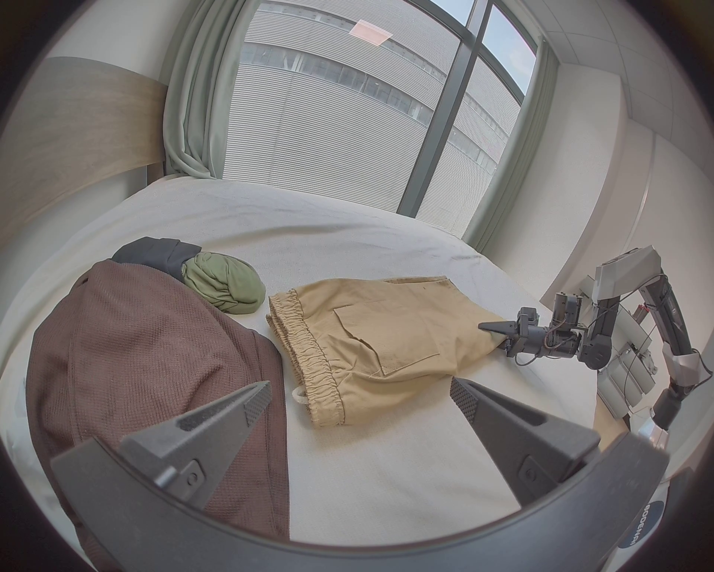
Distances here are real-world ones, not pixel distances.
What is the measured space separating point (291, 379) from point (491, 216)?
6.698 feet

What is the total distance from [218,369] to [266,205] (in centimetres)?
62.4

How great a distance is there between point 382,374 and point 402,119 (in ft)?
4.991

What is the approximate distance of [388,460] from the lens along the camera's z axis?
149mm

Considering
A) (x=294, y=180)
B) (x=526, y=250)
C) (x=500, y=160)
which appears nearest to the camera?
(x=294, y=180)

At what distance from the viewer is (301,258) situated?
15.60 inches

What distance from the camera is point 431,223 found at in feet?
4.922

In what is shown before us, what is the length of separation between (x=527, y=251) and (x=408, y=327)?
2.002 meters

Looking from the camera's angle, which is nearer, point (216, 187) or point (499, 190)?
point (216, 187)

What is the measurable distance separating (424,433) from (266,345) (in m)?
0.210

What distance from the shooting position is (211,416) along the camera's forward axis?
0.047 meters

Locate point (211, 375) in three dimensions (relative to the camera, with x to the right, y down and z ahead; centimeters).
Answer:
(-12.6, 7.7, 13.3)

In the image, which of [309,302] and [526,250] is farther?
[526,250]

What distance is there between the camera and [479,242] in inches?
66.25

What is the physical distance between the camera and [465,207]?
1.566 metres

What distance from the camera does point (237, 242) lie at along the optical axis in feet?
1.198

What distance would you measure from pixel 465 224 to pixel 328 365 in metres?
1.977

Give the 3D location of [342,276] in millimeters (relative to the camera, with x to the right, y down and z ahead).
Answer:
(-30, -21, 389)

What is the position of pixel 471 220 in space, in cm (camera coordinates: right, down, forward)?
(107.9, -62.7, 160.3)

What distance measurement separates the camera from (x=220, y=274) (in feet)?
0.747

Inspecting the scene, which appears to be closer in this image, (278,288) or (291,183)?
(278,288)

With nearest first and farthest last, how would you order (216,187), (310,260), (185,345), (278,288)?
(185,345), (278,288), (310,260), (216,187)

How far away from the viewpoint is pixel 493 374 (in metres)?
0.287
